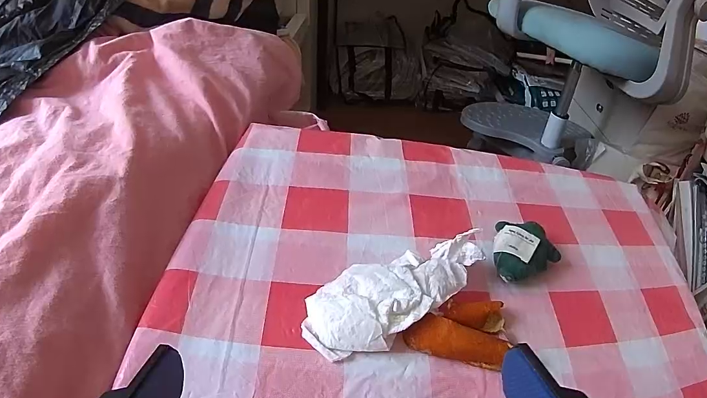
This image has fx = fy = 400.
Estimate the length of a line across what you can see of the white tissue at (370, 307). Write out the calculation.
True size ≈ 12.2 cm
Edges: (301, 328), (467, 279)
Apparent size = √((467 - 301)² + (328 - 279)²) = 173 px
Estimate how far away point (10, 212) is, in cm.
24.8
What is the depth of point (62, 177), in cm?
27.6
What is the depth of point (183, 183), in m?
0.34
